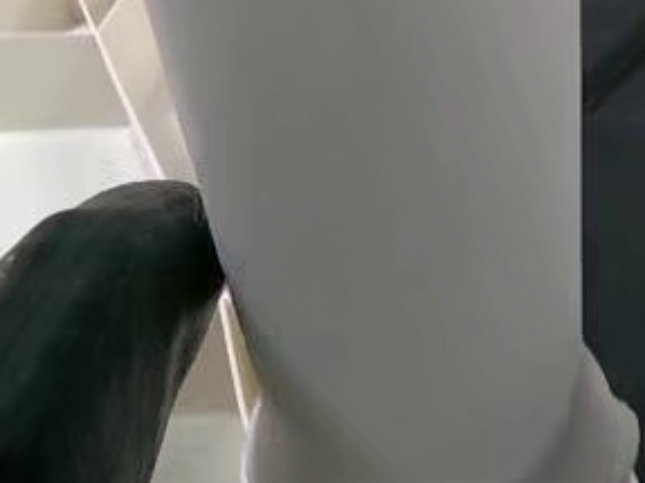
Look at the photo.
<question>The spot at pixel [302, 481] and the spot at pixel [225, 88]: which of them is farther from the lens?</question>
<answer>the spot at pixel [302, 481]</answer>
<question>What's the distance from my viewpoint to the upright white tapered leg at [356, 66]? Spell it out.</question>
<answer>seven centimetres</answer>
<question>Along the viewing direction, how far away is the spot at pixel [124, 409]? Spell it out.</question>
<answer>seven centimetres</answer>
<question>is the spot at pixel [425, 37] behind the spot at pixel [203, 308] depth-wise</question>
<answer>nope</answer>
